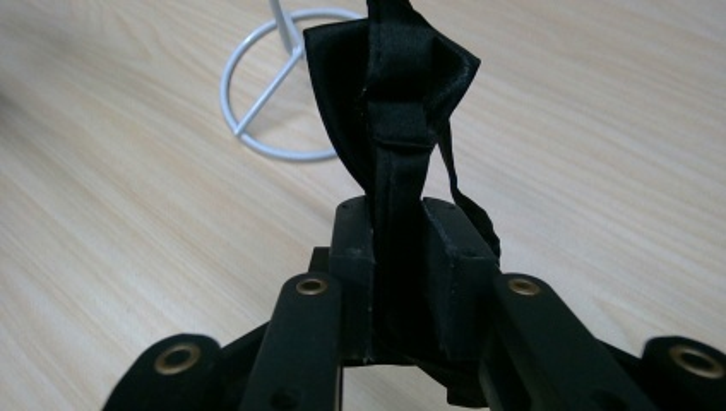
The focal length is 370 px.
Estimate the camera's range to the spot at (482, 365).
7.2 centimetres
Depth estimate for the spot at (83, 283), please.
23.2 centimetres
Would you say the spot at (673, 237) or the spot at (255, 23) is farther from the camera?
the spot at (255, 23)
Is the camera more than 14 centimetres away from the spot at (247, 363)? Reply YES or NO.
NO
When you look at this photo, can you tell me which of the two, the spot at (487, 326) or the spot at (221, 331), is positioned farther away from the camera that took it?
the spot at (221, 331)
